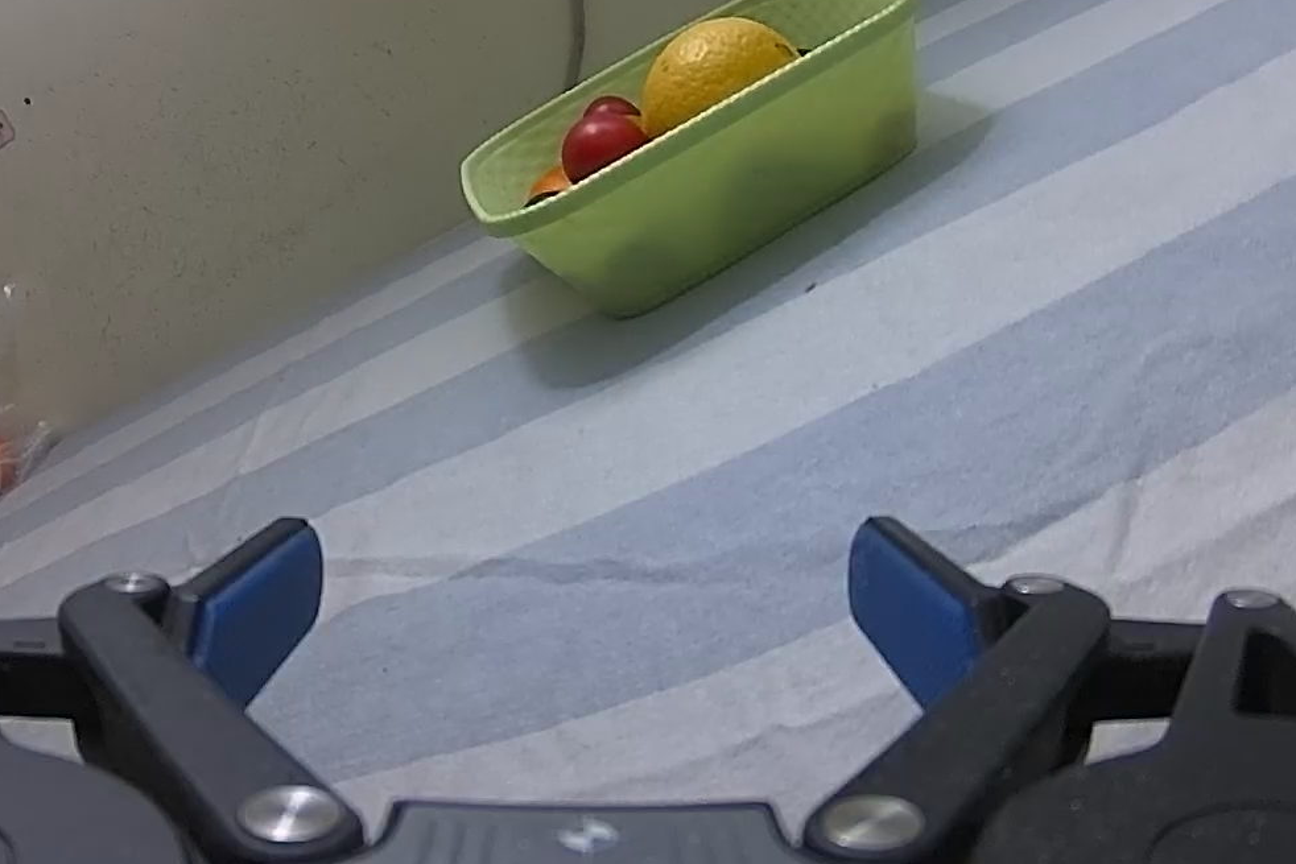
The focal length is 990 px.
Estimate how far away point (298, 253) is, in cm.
62.8
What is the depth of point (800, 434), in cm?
23.3
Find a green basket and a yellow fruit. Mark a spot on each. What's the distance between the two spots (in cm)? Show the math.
Green basket: at (704, 194), depth ≈ 31.1 cm
Yellow fruit: at (710, 58), depth ≈ 31.6 cm
Gap across the image ≈ 4.6 cm
Depth gap = 31.6 - 31.1 = 0.5 cm
Straight-line distance = √(gap across the image² + depth gap²) = √(4.6² + 0.5²) = 4.6 cm
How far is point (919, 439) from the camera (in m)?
0.209
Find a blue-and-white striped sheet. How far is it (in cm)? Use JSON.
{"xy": [1253, 267], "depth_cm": 18.7}
